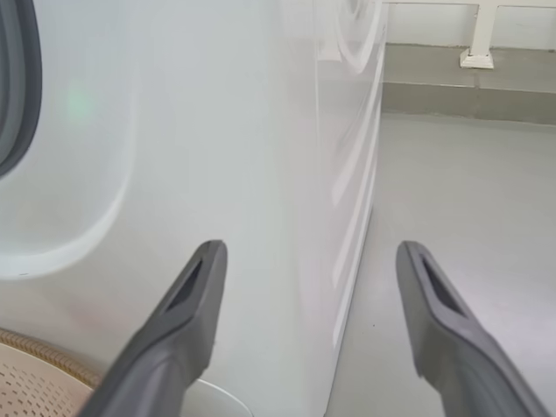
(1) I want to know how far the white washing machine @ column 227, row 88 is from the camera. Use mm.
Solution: 168 mm
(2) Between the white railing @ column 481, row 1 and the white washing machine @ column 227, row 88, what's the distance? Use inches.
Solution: 33.9 in
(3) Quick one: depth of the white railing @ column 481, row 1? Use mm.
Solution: 816 mm
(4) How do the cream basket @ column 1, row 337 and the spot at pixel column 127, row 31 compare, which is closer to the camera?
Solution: the spot at pixel column 127, row 31
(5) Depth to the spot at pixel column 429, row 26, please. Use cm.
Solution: 93.7 cm
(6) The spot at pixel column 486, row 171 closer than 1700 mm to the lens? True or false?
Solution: true
